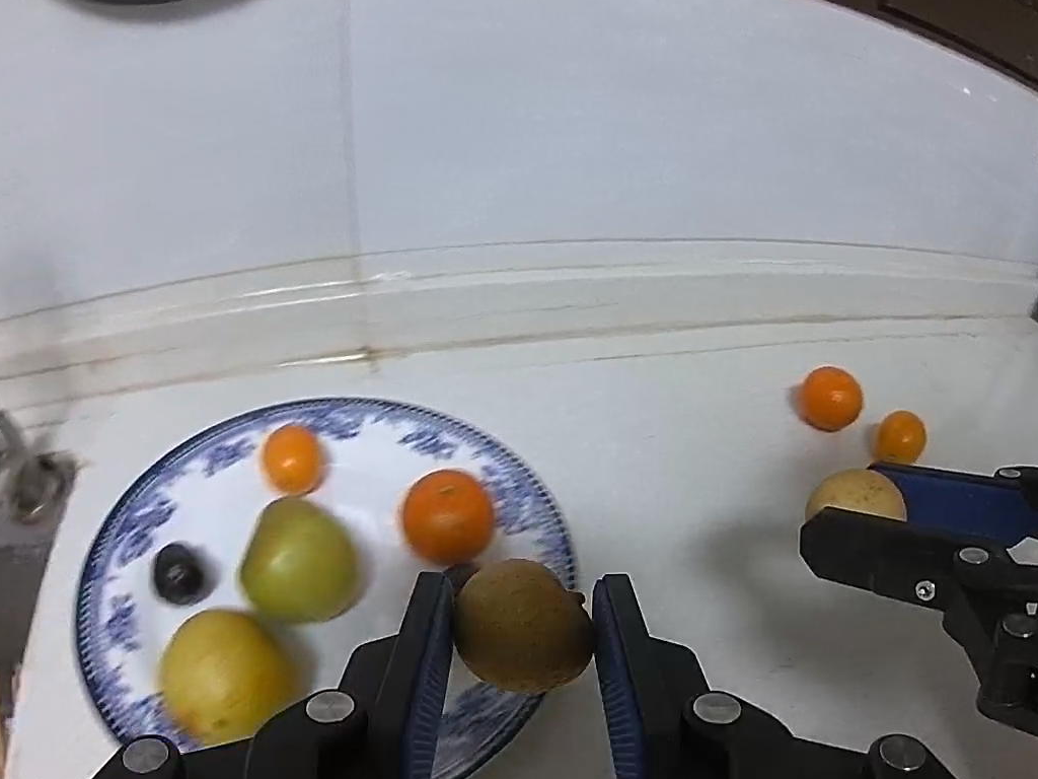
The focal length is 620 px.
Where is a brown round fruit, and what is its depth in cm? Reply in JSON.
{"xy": [520, 625], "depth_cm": 11.4}
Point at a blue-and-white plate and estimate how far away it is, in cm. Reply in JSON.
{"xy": [205, 493], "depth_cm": 27.5}
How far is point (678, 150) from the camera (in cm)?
35.6
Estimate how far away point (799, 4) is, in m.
0.30
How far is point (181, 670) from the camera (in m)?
0.17
